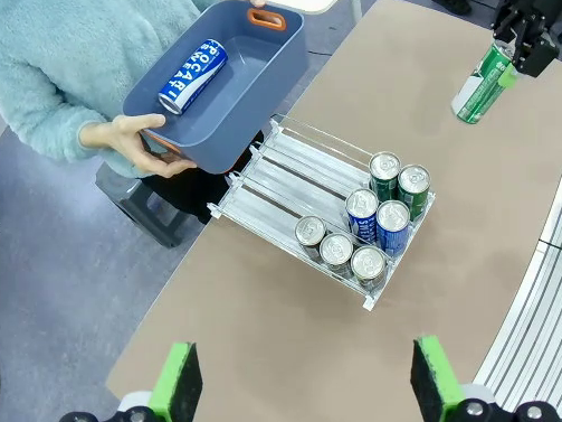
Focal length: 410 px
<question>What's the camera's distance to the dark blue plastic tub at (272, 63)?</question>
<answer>The depth is 58.0cm.</answer>
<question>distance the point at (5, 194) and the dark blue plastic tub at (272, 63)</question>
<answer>roughly 263.0cm</answer>
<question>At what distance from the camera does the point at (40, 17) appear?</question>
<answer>The depth is 51.5cm.</answer>
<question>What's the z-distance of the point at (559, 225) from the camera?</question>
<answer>About 77.3cm.</answer>
